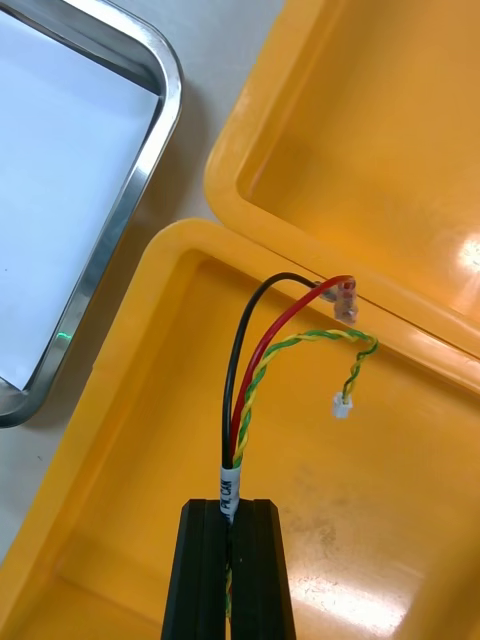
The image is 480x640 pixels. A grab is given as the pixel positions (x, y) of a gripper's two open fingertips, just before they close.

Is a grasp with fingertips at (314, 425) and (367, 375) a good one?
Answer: No

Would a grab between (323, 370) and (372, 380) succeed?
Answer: No

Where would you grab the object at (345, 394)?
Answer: [[317, 390], [364, 403]]

